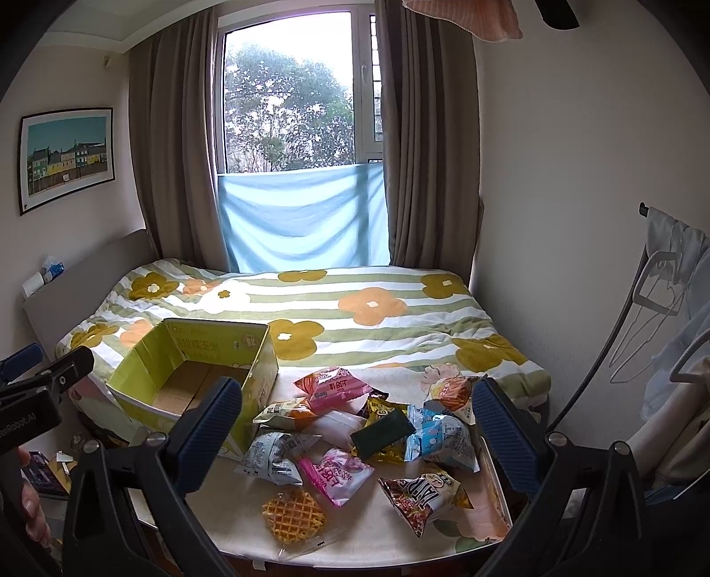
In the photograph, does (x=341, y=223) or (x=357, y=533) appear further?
(x=341, y=223)

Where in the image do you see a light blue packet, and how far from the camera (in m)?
[439, 441], 0.354 m

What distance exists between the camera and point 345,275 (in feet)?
4.600

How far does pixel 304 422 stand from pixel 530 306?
3.143ft

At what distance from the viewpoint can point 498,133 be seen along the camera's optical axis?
38.49 inches

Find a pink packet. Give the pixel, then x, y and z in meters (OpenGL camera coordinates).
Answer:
(335, 475), at (-0.029, -0.252, -0.339)

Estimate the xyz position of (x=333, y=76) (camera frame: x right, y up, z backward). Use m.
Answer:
(-0.133, 1.382, -1.227)

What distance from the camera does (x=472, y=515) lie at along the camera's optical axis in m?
0.285

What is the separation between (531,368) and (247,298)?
1.208m

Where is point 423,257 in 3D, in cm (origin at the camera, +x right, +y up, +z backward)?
(40.7, 27.0, -157.9)

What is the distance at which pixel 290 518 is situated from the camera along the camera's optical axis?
285 mm

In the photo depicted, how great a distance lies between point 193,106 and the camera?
1.062 m

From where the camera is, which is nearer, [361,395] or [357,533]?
[357,533]

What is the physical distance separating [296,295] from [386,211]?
789 mm

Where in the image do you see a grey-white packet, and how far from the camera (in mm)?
(278,457), 346 mm

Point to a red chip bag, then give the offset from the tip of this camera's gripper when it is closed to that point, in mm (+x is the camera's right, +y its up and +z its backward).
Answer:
[422, 497], offset (86, -217, -152)

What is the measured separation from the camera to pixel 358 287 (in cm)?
130.7

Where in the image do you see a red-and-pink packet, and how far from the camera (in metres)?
(332, 386), 0.479 metres

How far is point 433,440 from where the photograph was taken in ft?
1.168

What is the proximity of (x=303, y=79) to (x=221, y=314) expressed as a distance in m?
1.458

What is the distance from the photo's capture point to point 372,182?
1.530m

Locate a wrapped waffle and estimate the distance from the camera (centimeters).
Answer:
(293, 515), 29.1 centimeters
